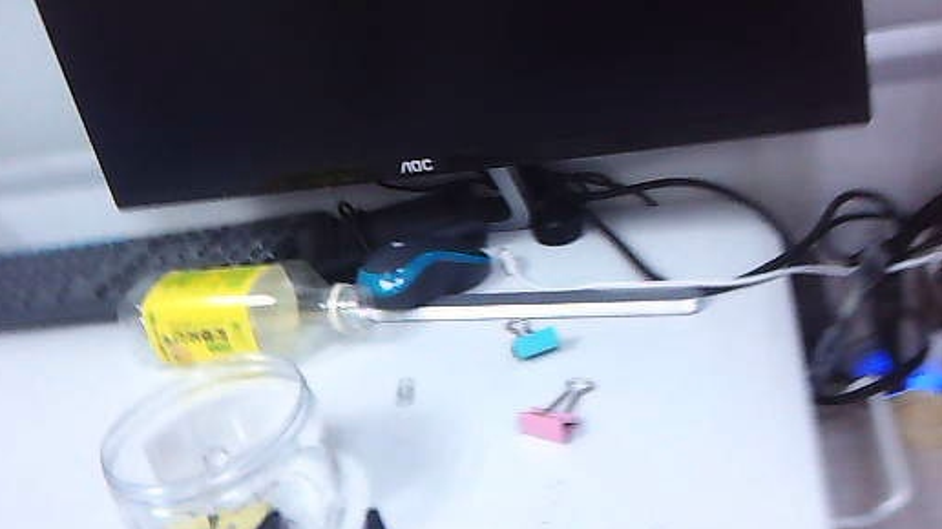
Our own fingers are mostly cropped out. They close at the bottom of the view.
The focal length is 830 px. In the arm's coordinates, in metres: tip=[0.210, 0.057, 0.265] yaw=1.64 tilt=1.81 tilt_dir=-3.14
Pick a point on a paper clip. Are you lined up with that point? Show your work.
Paper clip: at (555, 420)
Going straight down, the gripper lands: below the picture
Error right in the picture ≈ 0.040 m
Error up in the picture ≈ 0.278 m
Picture right, in the arm's axes = (cos(yaw), sin(yaw)) = (cos(1.64), sin(1.64)) = (-0.069, 0.998)
Picture up, in the arm's axes = (-sin(yaw), cos(yaw)) = (-0.998, -0.069)
Move = error right * picture right + error up * picture up = 0.040 * (-0.069, 0.998) + 0.278 * (-0.998, -0.069) = (-0.280, 0.021) m
Target = tip + move = (0.210, 0.057) + (-0.280, 0.021) = (-0.070, 0.078) m
Distance to move = sqrt((-0.280)^2 + 0.021^2) = 0.281 m
Lined up (within 0.02 m)? 0.281 >= 0.02, so no
